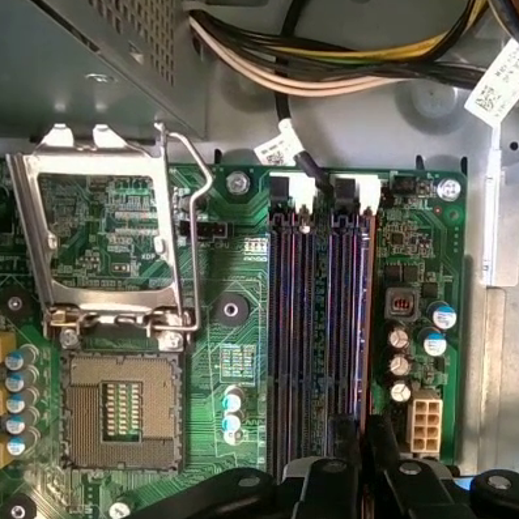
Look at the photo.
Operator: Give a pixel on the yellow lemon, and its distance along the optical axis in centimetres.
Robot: I can't tell, because I don't see any yellow lemon.
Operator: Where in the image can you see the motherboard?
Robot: column 422, row 232
